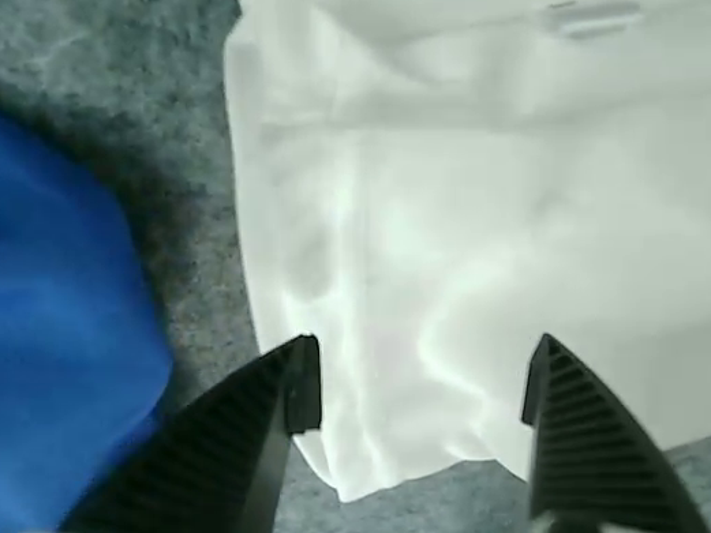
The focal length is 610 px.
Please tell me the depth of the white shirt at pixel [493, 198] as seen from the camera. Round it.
14 cm
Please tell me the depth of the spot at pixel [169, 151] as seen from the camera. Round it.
12 cm
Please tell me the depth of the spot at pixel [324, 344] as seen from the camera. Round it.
16 cm
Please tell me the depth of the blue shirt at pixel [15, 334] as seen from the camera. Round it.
11 cm
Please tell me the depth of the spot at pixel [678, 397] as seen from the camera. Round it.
20 cm
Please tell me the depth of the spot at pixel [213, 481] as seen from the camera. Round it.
9 cm
